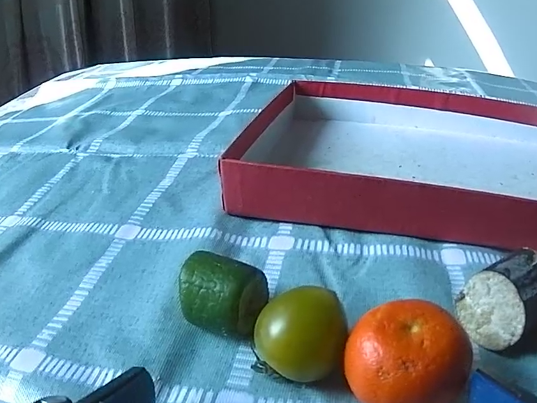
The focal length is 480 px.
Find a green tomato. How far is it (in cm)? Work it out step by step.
Pixel: (302, 326)
Edge pixels: (290, 379), (310, 286)
Size in pixels = sqrt((310 - 290)^2 + (379 - 286)^2) = 95 px
True size: about 3.4 cm
Distance from the camera = focal length * true size / size in pixels = 480 * 3.4 / 95 = 17.2 cm
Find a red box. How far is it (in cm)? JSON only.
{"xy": [370, 158], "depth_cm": 33.7}
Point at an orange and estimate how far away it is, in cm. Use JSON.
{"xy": [408, 352], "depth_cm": 14.8}
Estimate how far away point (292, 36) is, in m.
1.206
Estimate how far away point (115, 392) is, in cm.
11.1
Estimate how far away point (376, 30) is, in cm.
112.2
